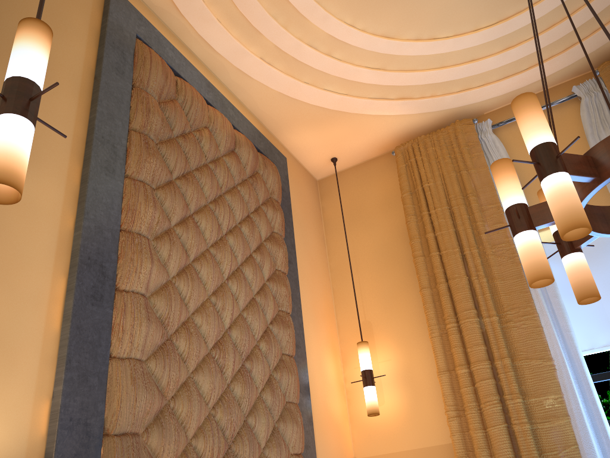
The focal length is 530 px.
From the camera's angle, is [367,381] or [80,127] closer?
[80,127]

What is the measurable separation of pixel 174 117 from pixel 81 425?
1.75 m

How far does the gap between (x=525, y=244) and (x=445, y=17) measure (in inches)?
88.3

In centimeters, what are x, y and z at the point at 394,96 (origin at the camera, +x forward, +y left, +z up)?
(419, -71, 114)

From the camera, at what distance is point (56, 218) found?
2.14 meters

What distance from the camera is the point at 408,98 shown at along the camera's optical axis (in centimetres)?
422

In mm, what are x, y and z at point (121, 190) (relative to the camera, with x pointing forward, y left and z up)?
(2455, 852, 230)

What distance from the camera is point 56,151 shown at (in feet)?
7.37

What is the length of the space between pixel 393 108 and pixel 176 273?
2484 mm

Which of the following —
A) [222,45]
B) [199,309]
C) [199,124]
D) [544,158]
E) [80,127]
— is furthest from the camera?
[222,45]

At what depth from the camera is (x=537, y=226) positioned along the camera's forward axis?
1962 millimetres

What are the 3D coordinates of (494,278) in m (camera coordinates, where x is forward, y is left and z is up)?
(3.72, -1.34, -0.27)

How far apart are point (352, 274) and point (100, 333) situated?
8.15 feet

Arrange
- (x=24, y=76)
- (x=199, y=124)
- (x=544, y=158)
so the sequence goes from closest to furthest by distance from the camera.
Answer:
(x=24, y=76)
(x=544, y=158)
(x=199, y=124)

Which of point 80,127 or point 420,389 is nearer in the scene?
point 80,127

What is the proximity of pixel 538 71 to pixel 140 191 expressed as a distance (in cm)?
321

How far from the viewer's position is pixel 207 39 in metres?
3.51

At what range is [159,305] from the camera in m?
2.40

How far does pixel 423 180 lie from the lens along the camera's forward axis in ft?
14.0

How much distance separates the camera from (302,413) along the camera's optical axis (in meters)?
3.30

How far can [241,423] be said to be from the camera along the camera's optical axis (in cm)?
266

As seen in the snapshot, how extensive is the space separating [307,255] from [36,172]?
8.09 feet

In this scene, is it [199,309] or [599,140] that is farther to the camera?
[599,140]
